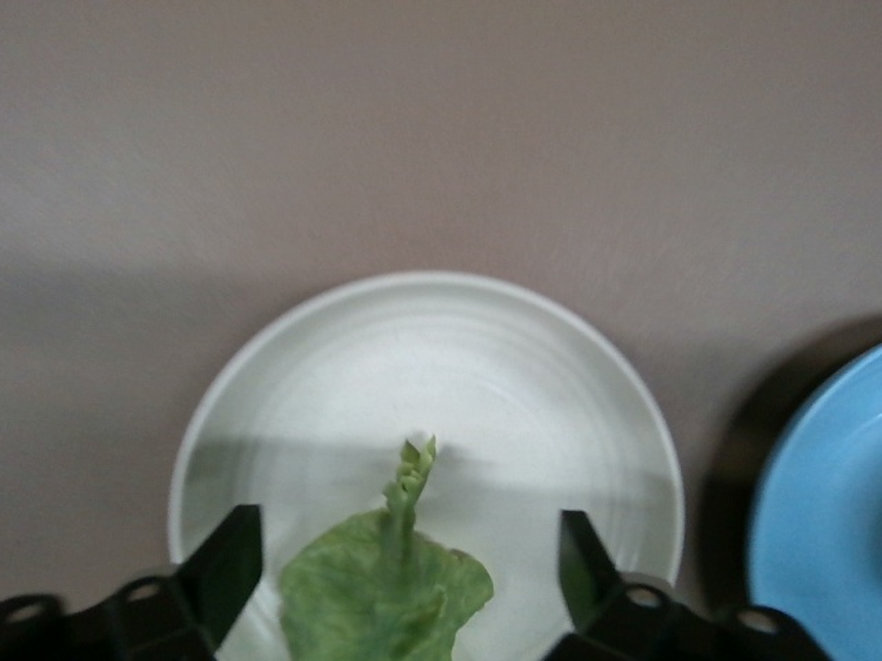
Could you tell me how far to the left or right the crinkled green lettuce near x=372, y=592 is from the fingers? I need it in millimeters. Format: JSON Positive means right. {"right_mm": -16}
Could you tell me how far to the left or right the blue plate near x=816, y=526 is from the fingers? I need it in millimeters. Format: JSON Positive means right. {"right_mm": 170}
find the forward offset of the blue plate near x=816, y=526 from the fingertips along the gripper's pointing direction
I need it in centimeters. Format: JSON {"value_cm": 6.2}
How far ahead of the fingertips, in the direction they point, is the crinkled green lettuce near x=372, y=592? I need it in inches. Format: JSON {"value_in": 1.0}
